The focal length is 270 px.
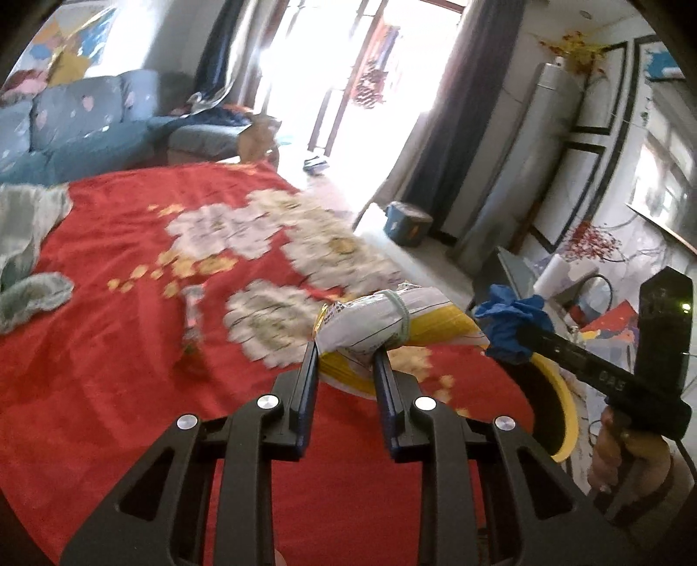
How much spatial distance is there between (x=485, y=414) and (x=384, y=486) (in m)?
0.137

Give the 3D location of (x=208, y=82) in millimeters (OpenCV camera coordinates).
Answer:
(-1276, -1871, 1681)

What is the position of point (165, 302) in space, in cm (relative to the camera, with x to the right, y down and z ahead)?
(-17.5, 1.6, 21.6)

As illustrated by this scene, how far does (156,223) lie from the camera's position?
0.993 feet

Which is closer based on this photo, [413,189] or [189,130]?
[189,130]

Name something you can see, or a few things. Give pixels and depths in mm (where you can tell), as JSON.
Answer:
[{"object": "red flowered blanket", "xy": [109, 348]}, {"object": "yellow-rimmed bin", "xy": [562, 405], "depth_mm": 369}, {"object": "small candy wrapper", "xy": [191, 318], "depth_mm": 196}]

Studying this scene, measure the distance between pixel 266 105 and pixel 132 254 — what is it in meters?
2.647

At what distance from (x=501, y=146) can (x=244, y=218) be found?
2010mm

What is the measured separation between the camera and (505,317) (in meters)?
0.189

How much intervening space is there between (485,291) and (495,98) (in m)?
1.497

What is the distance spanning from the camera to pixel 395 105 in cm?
234.6

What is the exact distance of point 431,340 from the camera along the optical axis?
122 millimetres

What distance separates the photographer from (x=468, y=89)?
4.591 feet

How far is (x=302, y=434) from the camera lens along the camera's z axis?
0.069 meters

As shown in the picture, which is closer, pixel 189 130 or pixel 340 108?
pixel 189 130

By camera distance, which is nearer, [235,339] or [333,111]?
[235,339]

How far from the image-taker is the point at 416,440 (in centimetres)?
6.3

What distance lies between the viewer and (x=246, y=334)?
0.750ft
